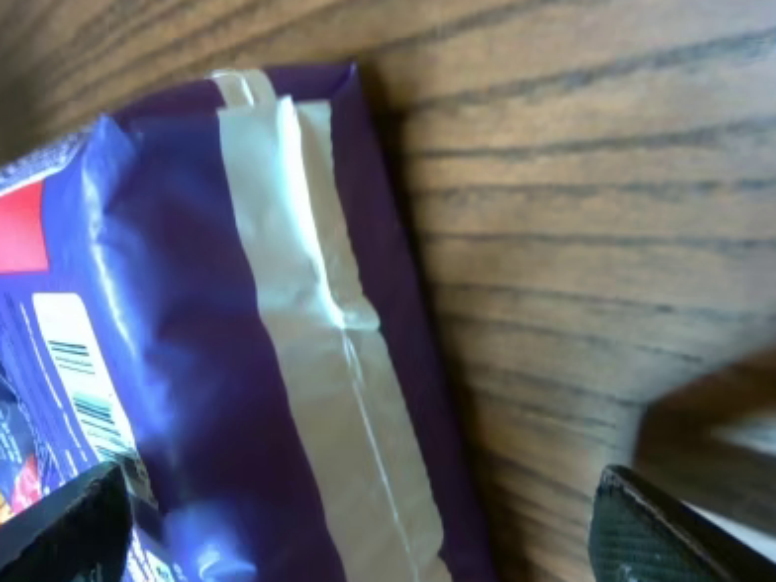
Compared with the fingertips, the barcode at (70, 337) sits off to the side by 42 mm to the left.
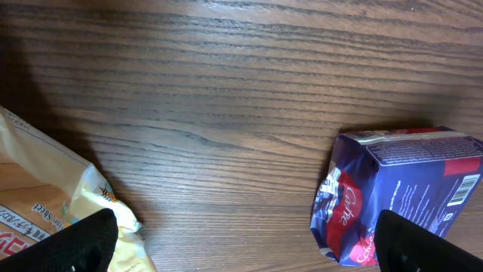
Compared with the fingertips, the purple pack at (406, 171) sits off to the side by 121 mm to the right.
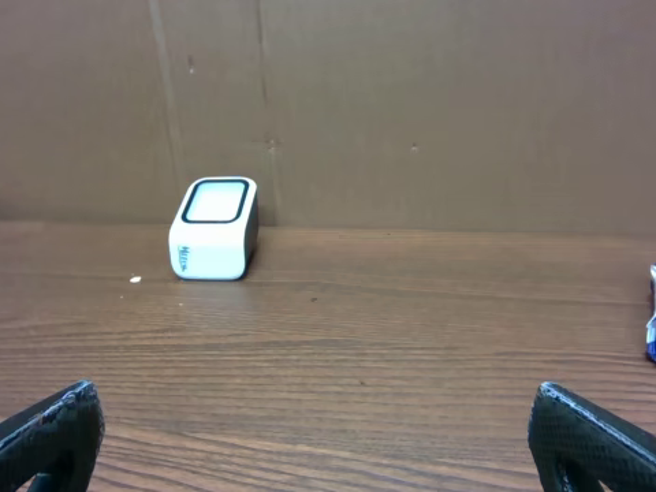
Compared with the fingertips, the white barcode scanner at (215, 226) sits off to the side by 116 mm to the left.
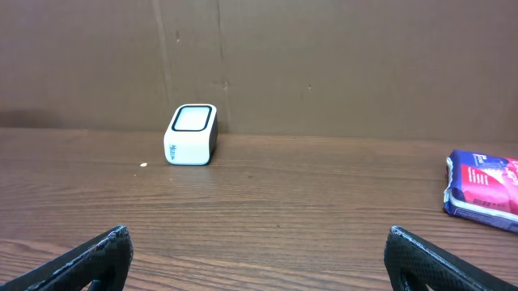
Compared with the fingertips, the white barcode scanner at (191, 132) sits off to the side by 129 mm to the left.
